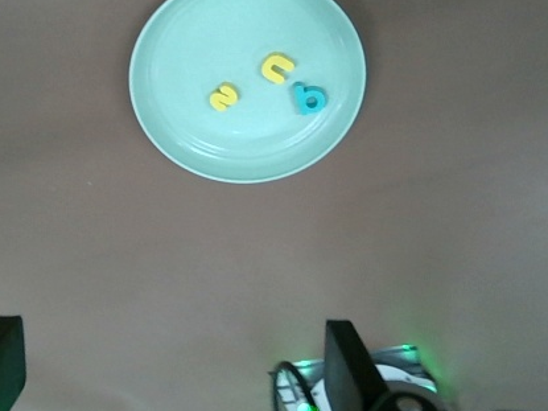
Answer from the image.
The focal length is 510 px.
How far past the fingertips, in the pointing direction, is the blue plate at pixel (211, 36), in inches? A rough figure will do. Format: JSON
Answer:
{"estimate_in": 11}
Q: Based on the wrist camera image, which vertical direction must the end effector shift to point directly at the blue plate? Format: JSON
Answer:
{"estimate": "up"}
